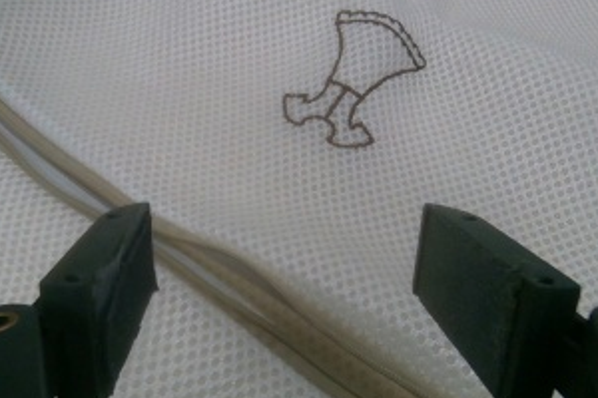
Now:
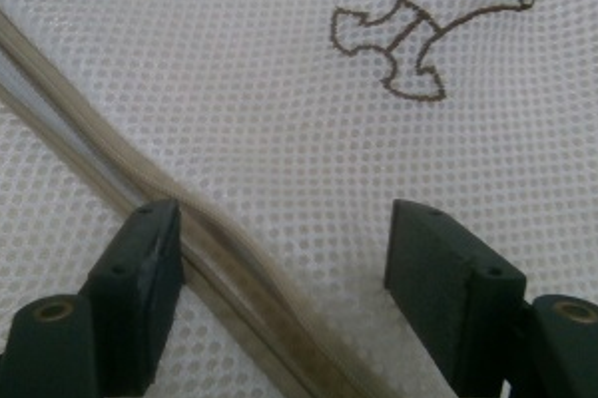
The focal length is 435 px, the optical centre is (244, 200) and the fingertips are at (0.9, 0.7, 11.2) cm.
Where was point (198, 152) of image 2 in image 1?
[195, 206]
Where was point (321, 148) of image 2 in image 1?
[291, 193]
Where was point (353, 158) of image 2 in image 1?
[316, 196]
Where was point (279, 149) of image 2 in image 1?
[261, 199]
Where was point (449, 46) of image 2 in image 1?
[369, 106]
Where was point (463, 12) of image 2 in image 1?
[374, 81]
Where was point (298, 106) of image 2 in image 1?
[269, 167]
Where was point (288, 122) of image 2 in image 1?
[264, 180]
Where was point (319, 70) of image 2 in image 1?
[280, 140]
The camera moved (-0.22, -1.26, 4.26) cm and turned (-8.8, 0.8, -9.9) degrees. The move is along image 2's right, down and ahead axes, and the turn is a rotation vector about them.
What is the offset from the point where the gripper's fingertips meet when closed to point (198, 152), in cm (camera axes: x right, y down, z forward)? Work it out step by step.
Match in image 1: (195, 206)
Lens distortion: small
Without the rotation = (195, 206) rotated by (8.8, -0.8, 9.9) degrees = (194, 130)
Disparity in y = 130 - 152 = -22 px
Pixels from centre = 130 - 200 = -70 px
Depth = (focal length × move down - pixels from centre × move ahead) / disparity = (435 × (-1.26) - (-70) × 4.26) / (-22) = (-548.1 - (-298.2)) / (-22) = -249.9 / (-22) = 11.4 cm
Right of the camera = (x - centre x) × depth / focal length = (198 - 244) × 11.4 / 435 = -1.2 cm
Down from the camera = (y - centre y) × depth / focal length = (152 - 200) × 11.4 / 435 = -1.3 cm
From the fingertips = (right, down, depth) - fingertips = (-1.2, -1.3, 11.4) - (0.9, 0.7, 11.2) = (-2.1, -2.0, 0.2) cm
If I closed now, would that point be between the fingertips? maybe
